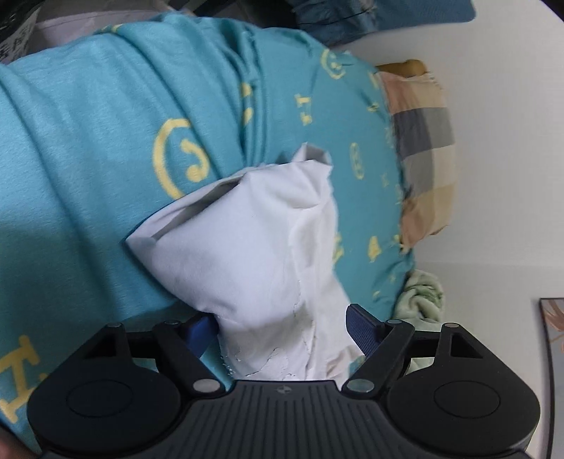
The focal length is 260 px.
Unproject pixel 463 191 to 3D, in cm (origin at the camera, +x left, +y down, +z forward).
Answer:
(-90.4, -28.1, 110.0)

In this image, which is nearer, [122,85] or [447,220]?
[122,85]

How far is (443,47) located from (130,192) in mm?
1334

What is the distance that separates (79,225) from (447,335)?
180 millimetres

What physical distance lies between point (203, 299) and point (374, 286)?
586 millimetres

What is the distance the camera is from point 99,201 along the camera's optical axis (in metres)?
0.121

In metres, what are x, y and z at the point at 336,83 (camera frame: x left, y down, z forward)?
(-0.093, -0.298, 0.410)

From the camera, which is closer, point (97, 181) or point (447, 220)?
point (97, 181)

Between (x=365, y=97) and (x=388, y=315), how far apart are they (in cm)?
63.5

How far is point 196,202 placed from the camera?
0.538ft

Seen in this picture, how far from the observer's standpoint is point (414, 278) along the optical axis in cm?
95.2

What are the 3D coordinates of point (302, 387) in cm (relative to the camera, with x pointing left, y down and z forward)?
(-0.4, 3.6, 6.1)

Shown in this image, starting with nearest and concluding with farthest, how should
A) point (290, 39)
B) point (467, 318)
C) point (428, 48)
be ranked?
point (290, 39) → point (428, 48) → point (467, 318)

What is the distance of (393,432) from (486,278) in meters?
1.557

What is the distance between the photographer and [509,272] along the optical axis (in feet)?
3.582

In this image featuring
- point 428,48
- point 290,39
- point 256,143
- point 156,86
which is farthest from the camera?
point 428,48

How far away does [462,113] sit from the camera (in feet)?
2.948

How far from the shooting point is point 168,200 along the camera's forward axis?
16.0 centimetres

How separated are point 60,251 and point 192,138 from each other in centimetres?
12.0

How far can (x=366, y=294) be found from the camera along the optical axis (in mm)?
556

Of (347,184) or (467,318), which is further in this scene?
(467,318)

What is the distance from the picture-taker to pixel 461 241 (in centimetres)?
124.4

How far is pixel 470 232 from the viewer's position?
1.193 metres
